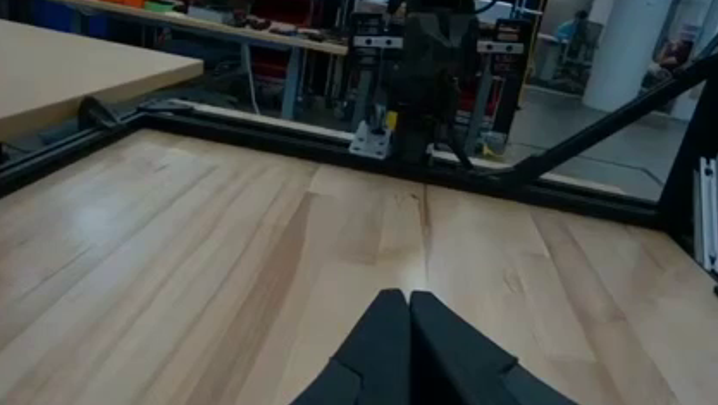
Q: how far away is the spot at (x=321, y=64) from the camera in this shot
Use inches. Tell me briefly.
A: 144.9 inches from the camera.
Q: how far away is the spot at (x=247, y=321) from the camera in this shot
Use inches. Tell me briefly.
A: 15.6 inches from the camera.
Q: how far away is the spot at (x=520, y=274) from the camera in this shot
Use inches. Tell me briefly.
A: 21.4 inches from the camera.
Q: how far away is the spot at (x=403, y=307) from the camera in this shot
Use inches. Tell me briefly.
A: 3.8 inches from the camera.
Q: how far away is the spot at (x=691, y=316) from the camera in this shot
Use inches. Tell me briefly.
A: 20.6 inches from the camera.
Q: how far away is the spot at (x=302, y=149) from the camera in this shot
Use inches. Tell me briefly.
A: 30.6 inches from the camera.
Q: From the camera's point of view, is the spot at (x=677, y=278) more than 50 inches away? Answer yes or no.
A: no
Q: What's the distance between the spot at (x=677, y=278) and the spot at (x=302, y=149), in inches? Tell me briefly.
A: Roughly 19.3 inches.
